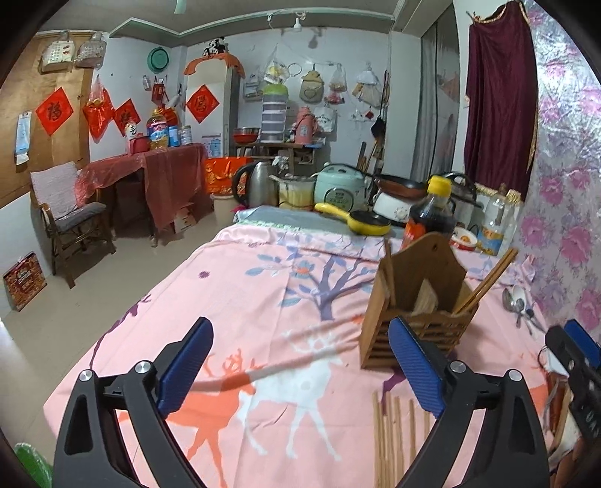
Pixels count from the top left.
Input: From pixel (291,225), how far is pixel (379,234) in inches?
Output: about 11.7 in
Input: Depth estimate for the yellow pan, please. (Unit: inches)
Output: about 28.5 in
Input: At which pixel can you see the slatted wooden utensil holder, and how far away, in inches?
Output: (417,300), 11.5 in
